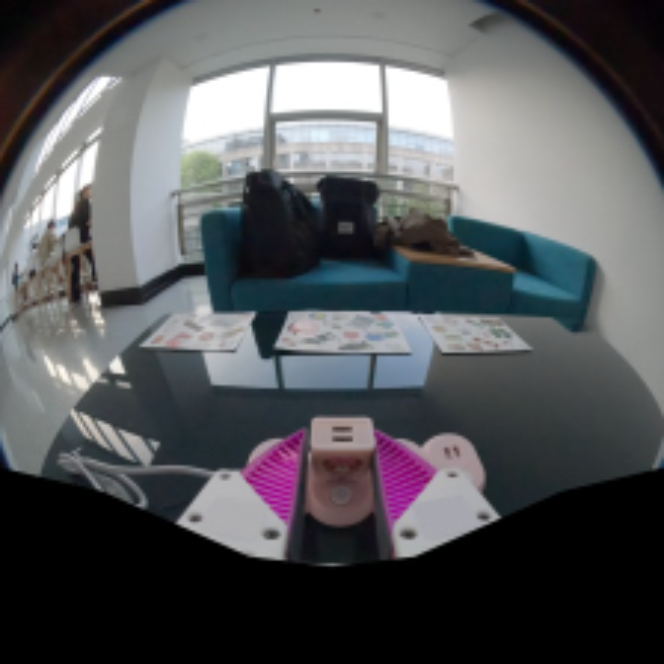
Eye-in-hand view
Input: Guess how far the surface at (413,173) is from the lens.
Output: The surface at (413,173) sits about 2.48 m away.
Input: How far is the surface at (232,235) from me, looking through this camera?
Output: The surface at (232,235) sits about 0.82 m away.
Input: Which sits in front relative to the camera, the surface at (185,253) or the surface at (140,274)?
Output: The surface at (140,274).
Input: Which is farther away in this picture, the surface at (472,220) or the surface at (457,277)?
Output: The surface at (472,220) is the farther one.
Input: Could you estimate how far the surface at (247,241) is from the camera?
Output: About 0.82 m from the camera.
